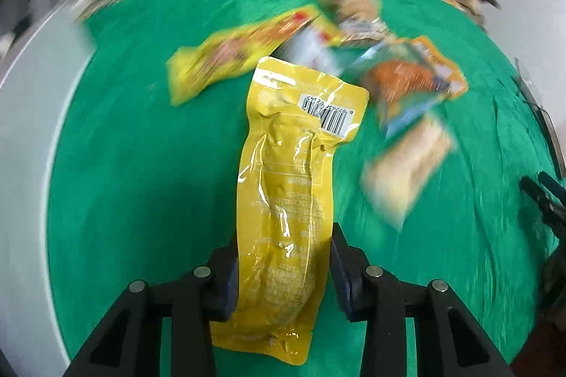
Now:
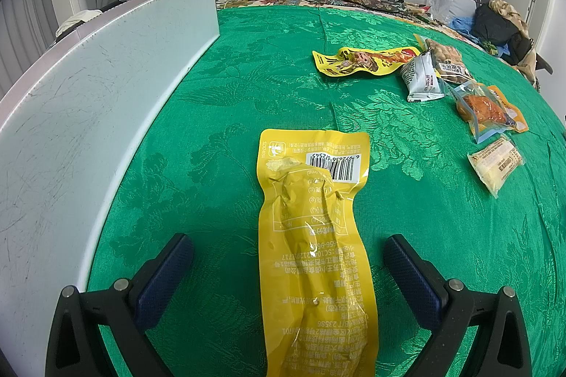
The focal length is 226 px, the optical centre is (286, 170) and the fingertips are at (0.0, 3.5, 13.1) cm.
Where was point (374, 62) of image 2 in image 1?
[244, 51]
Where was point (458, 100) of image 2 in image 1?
[362, 76]
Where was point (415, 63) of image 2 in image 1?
[293, 41]
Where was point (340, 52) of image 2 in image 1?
[204, 45]
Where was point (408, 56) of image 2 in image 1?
[294, 25]
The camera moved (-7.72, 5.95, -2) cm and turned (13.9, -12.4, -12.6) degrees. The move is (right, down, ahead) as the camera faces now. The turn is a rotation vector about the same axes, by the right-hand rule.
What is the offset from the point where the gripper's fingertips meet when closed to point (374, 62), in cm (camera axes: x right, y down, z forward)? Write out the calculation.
Same point in image 1: (244, 51)
Lens distortion: too large to triangulate
Depth: about 21.0 cm
Right of the camera: about 9.6 cm
Down from the camera: about -11.7 cm
Offset = (right, down, depth) - fingertips = (9.6, -11.7, 21.0) - (0.0, 3.5, 13.1) = (9.6, -15.2, 7.9) cm
If I closed now, would that point be between the fingertips? no
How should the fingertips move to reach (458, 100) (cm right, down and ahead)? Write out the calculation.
Same point in image 1: (362, 76)
Lens distortion: too large to triangulate
Depth: about 17.9 cm
Right of the camera: about 18.3 cm
Down from the camera: about -7.5 cm
Offset = (right, down, depth) - fingertips = (18.3, -7.5, 17.9) - (0.0, 3.5, 13.1) = (18.3, -11.0, 4.8) cm
If I closed now, would that point be between the fingertips? no
